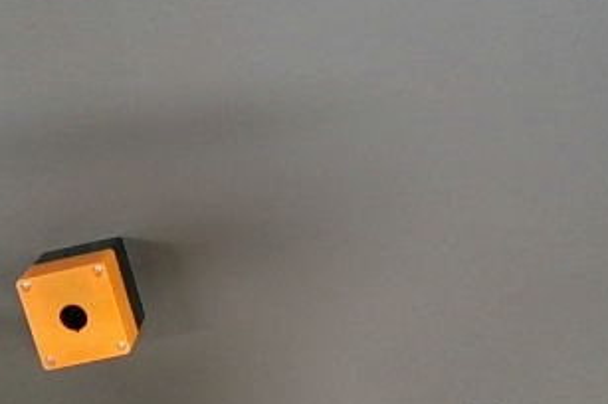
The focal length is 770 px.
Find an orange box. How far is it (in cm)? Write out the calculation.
Location: (80, 302)
Edges: (28, 318), (136, 291)
Size in pixels = √((136 - 28)² + (318 - 291)²) = 111 px
Physical size ≈ 8.6 cm
Distance = focal length · physical size / size in pixels = 770 · 8.6 / 111 = 59.7 cm
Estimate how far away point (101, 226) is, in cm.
65.0
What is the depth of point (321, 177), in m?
0.64
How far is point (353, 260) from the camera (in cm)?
65.3
